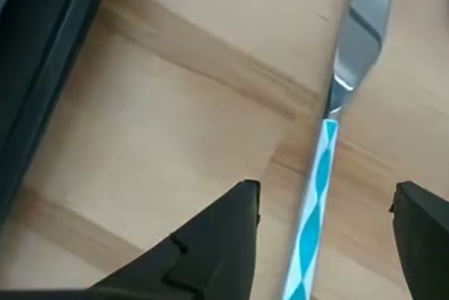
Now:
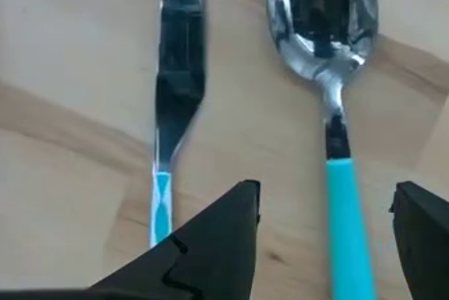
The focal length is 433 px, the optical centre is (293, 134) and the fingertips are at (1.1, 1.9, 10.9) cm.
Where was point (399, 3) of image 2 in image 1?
out of view
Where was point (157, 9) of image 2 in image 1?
out of view
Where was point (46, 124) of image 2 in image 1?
[215, 62]
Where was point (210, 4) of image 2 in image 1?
out of view
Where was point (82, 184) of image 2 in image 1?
[241, 124]
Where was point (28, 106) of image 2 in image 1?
[199, 42]
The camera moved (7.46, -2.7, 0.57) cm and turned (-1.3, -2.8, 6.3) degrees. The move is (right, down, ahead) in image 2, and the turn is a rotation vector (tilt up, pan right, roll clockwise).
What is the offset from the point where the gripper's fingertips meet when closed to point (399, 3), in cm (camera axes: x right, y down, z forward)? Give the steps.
Same point in image 1: out of view, so can't triangulate
Estimated depth ≈ 15.8 cm
Right of the camera = (x - centre x) · depth / focal length = (399 - 293) · 15.8 / 433 = 3.9 cm
Down from the camera = (y - centre y) · depth / focal length = (3 - 134) · 15.8 / 433 = -4.8 cm
Offset = (right, down, depth) - fingertips = (3.9, -4.8, 15.8) - (1.1, 1.9, 10.9) = (2.8, -6.7, 4.9) cm
Between the fingers? no
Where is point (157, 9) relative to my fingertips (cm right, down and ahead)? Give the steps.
Same point in image 1: out of view, so can't triangulate
Estimated depth ≈ 16.6 cm
Right of the camera = (x - centre x) · depth / focal length = (157 - 293) · 16.6 / 433 = -5.2 cm
Down from the camera = (y - centre y) · depth / focal length = (9 - 134) · 16.6 / 433 = -4.8 cm
Offset = (right, down, depth) - fingertips = (-5.2, -4.8, 16.6) - (1.1, 1.9, 10.9) = (-6.3, -6.7, 5.7) cm
Between the fingers? no
